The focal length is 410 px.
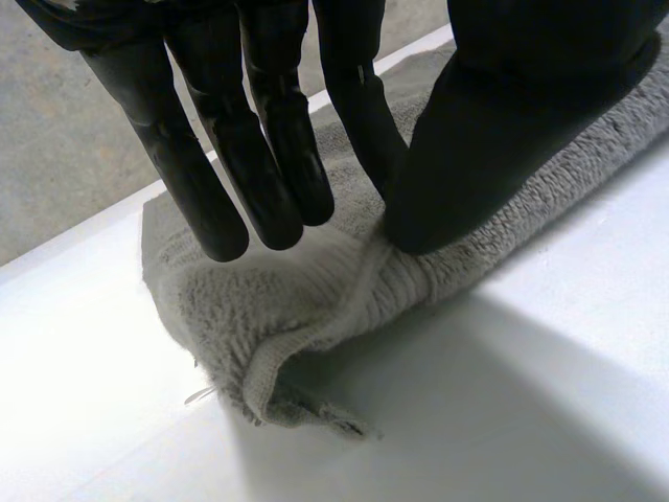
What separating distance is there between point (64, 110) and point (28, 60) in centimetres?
6.4

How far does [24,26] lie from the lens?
19.55 inches

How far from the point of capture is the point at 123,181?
592 millimetres

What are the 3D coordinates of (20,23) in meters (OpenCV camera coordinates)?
(-0.381, -0.280, 0.494)

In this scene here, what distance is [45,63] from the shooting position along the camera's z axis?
515mm

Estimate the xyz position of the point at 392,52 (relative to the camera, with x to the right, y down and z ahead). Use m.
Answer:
(0.095, -0.335, 0.679)

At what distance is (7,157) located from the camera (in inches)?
20.96

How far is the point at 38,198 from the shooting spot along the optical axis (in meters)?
0.560

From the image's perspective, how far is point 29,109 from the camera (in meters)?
0.524

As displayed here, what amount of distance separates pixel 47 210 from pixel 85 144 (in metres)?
0.107

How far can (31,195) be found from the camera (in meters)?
0.556

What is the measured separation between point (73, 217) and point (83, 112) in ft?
0.480

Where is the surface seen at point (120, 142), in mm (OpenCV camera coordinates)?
(-303, -158, 575)

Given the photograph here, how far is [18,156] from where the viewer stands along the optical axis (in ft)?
1.758

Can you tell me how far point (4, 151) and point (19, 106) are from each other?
6.2 centimetres

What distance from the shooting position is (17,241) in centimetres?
56.6

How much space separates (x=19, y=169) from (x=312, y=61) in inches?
17.29
